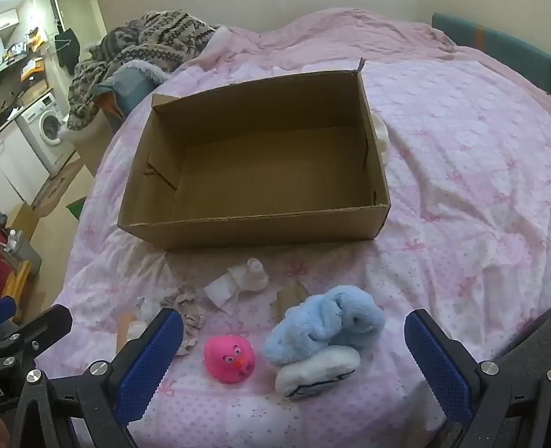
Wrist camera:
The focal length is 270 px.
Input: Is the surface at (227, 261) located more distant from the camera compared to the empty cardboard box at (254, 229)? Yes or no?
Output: Yes
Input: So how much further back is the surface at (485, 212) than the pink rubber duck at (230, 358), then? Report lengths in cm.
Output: 8.3
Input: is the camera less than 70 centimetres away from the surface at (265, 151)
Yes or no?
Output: Yes
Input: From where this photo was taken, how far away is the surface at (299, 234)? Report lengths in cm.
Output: 26.9
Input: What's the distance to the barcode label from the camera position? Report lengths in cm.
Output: Not visible
